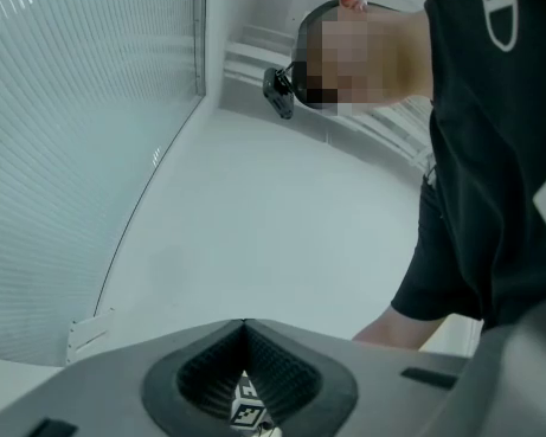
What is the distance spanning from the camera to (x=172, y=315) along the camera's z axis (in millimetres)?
826

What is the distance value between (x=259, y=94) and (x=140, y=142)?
1.59 metres

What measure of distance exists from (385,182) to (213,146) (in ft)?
5.75

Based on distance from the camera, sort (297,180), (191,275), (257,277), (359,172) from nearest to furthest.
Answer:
(191,275) → (257,277) → (297,180) → (359,172)

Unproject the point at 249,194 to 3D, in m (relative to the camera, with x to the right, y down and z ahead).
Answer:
(-0.166, -0.171, 1.265)

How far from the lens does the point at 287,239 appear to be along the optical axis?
1221 mm

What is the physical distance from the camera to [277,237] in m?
1.21

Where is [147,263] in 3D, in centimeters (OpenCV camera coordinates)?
(-74.1, 26.8, 87.7)

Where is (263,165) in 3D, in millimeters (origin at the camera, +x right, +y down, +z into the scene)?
(-69, -426, 1404)

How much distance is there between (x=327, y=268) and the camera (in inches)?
48.66

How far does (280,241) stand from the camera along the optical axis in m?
1.20

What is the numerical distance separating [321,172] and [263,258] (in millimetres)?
930

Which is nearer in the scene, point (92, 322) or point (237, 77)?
point (92, 322)

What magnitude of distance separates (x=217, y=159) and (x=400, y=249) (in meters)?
1.80

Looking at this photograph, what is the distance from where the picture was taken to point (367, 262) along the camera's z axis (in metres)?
1.36

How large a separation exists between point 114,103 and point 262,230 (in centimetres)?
102.9

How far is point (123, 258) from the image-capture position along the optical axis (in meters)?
0.69

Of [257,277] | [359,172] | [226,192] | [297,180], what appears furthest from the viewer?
[359,172]

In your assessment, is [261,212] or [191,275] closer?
[191,275]

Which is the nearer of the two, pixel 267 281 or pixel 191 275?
pixel 191 275

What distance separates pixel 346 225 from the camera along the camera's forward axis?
1425 mm

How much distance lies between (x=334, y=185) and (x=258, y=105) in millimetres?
1101

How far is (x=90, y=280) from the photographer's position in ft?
1.53
